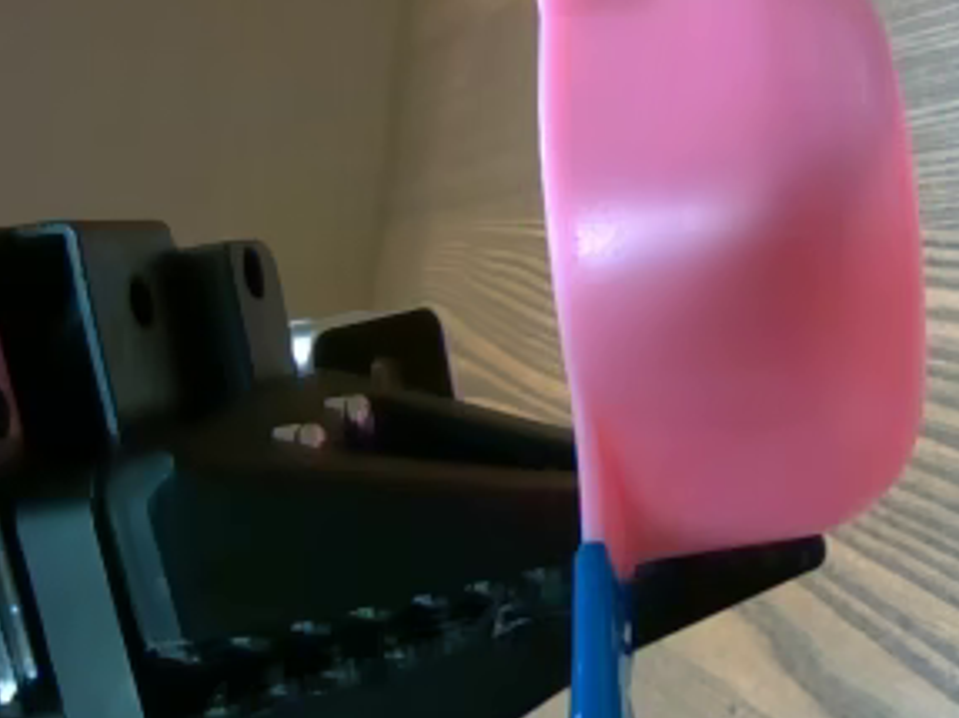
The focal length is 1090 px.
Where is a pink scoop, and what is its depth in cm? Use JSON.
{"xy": [716, 88], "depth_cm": 9.7}
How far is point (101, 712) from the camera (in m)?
0.11
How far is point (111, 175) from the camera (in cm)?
69.5
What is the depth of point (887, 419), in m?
0.10
